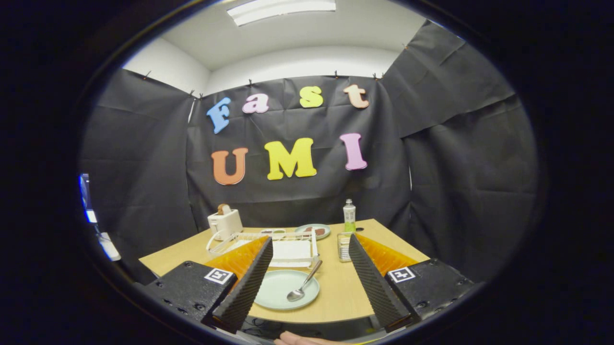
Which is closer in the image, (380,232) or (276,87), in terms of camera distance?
(380,232)

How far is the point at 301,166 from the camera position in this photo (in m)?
1.050

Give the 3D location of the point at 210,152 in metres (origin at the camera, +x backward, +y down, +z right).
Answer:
(-1.030, -0.224, -0.809)

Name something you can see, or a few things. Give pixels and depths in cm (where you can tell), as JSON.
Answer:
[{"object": "spoon", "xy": [303, 283], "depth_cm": 32.7}, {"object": "pale green plate", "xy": [278, 290]}, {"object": "table", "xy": [336, 287], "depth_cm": 30.5}]

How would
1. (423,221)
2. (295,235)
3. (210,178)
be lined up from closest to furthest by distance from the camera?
(295,235), (423,221), (210,178)

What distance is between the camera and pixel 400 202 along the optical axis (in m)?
0.994

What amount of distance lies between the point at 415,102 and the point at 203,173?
169.8 cm

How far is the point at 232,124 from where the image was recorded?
1.048 metres

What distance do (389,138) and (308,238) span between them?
985 millimetres

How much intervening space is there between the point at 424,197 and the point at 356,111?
35.25 inches

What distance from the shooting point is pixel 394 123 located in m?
1.048

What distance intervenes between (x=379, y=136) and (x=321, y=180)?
23.24 inches

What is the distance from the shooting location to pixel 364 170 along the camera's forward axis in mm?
1047

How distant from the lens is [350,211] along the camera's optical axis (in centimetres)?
69.0

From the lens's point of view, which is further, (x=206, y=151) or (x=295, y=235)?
(x=206, y=151)

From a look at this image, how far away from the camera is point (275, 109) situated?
41.94 inches

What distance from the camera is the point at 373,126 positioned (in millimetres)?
1052

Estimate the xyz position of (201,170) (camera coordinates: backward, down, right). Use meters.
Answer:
(-1.018, -0.057, -0.893)
